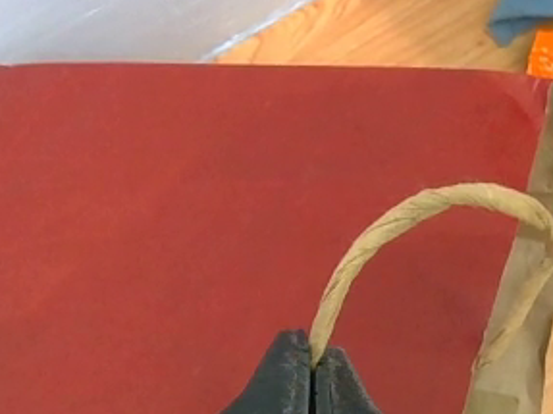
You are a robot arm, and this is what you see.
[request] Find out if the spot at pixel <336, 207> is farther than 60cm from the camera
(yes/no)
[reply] No
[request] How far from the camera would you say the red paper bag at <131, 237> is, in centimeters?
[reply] 29.5
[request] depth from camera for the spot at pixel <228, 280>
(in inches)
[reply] 10.8
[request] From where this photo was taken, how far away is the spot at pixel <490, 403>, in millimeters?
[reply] 344
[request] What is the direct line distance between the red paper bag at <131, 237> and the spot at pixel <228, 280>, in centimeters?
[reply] 4.7
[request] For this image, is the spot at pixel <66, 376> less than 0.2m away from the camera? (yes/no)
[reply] No
